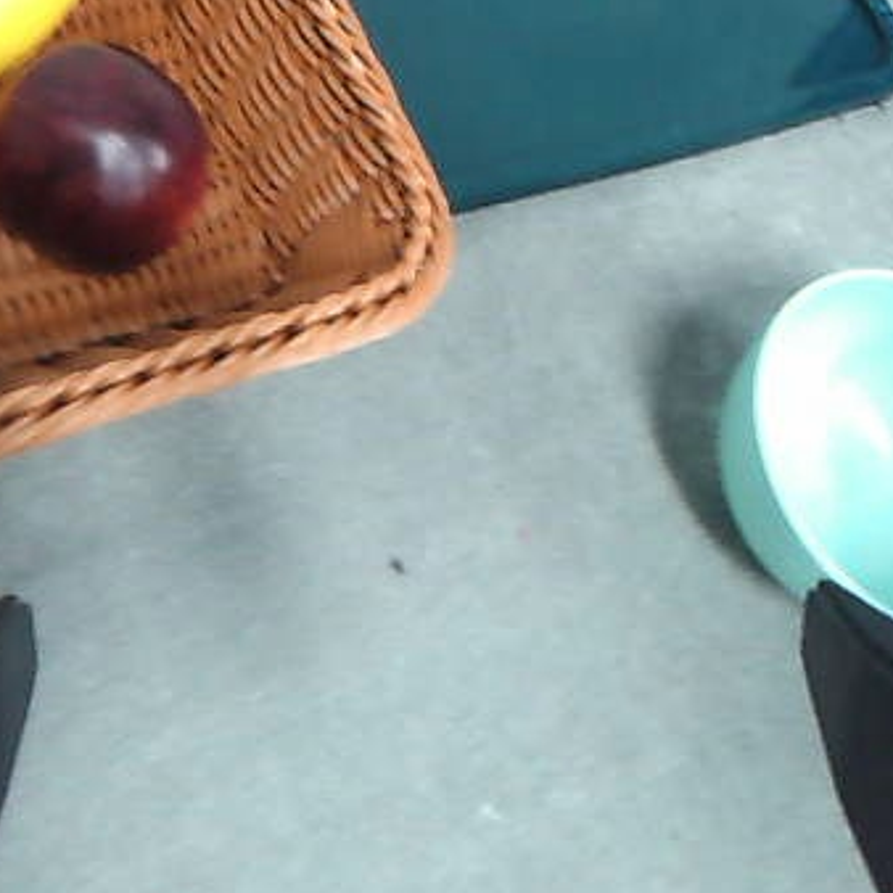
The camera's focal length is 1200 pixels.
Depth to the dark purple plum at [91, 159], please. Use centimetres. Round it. Measured from the camera, the dark purple plum at [91, 159] is 30 centimetres away.
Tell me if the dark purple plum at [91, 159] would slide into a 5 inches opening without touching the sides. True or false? true
